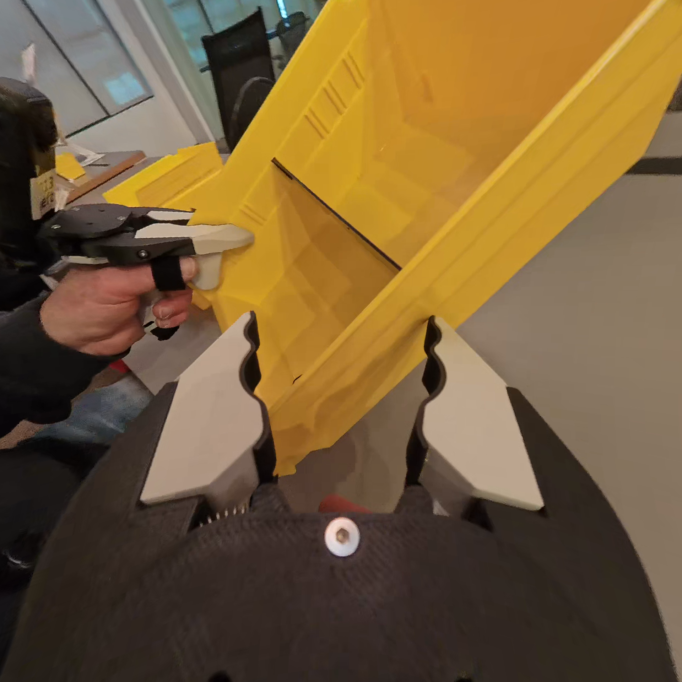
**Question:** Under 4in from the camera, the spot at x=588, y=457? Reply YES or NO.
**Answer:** NO

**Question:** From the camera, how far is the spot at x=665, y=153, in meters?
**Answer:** Roughly 0.379m.

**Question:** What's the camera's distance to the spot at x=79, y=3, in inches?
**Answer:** About 133.3in from the camera.

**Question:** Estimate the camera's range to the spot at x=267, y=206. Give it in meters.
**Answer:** That's 0.262m.

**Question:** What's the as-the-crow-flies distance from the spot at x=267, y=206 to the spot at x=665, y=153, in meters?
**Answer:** The distance is about 0.525m.

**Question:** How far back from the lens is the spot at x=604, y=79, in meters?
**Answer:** 0.094m.

